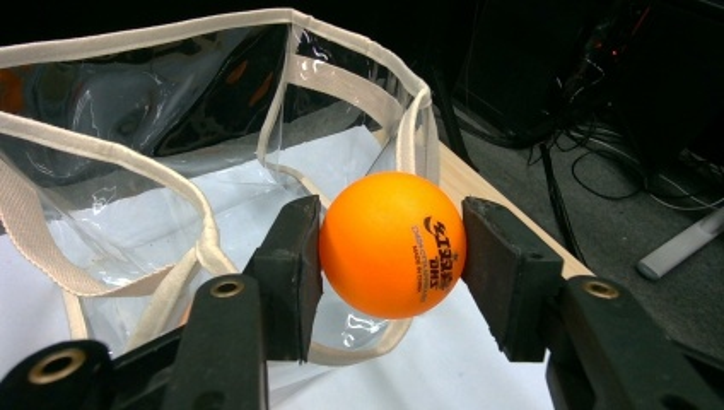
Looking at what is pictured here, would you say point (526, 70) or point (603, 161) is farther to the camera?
point (603, 161)

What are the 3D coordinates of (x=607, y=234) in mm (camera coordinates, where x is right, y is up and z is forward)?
(859, -106, 1289)

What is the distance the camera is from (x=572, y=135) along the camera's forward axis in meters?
1.67

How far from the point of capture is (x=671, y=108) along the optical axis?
1.30 m

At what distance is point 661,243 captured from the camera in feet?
4.19

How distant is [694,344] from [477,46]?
1197 millimetres

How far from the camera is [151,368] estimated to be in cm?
6.3

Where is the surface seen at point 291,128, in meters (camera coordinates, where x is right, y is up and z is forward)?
(-0.070, 0.075, 0.370)

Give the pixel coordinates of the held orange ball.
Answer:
[393, 243]

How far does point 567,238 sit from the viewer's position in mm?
1263

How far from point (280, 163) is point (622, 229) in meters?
1.35

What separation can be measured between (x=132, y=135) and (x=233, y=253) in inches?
5.49

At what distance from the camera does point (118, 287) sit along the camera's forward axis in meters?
0.17

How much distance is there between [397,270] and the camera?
82 mm

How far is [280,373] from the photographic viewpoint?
0.29 meters

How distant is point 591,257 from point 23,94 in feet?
4.63

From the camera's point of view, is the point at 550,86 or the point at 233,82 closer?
the point at 233,82

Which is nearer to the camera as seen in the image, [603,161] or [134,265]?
[134,265]
